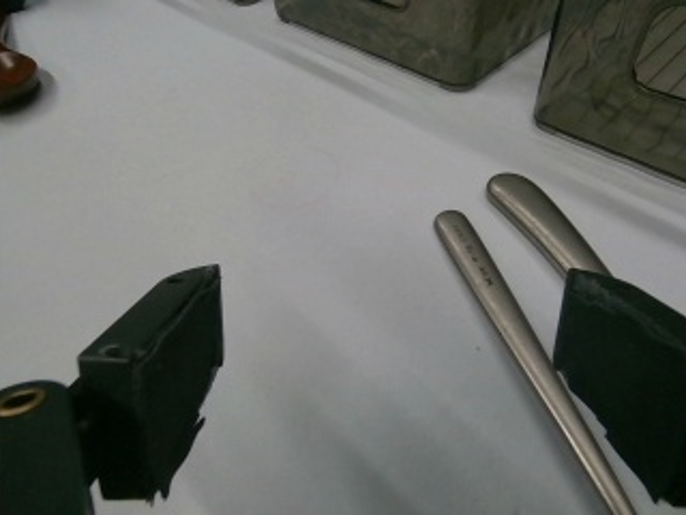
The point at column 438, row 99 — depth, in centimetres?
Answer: Estimated at 22.6 centimetres.
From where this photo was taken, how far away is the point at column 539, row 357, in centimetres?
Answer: I'd say 13.6 centimetres.
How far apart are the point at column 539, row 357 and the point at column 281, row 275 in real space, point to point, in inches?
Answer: I get 3.5 inches.
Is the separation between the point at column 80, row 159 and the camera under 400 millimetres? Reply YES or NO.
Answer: YES
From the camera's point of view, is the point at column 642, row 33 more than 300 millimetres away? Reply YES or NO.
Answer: NO
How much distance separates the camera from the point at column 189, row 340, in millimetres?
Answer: About 77 millimetres from the camera.
